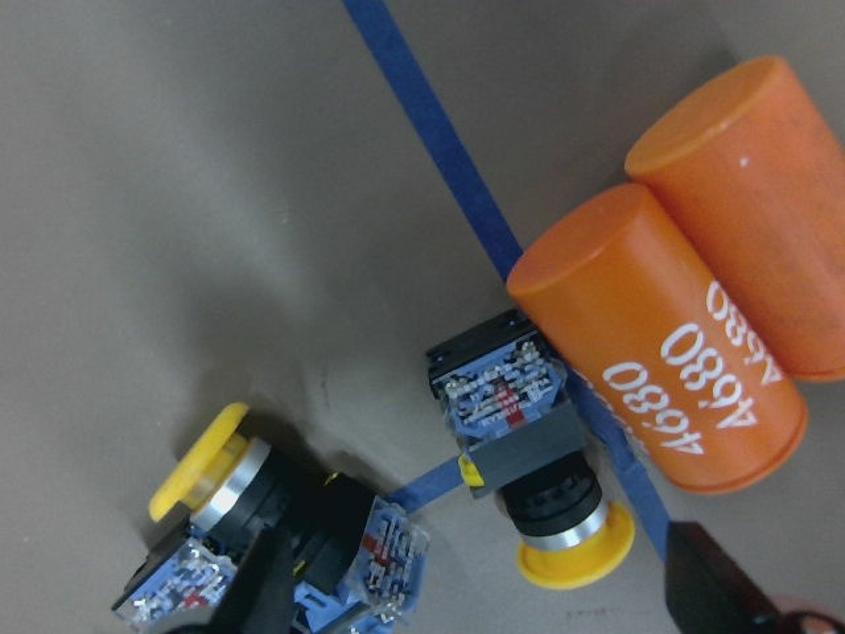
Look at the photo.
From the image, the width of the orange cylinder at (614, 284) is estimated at 4 cm.
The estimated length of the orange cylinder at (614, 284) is 9 cm.
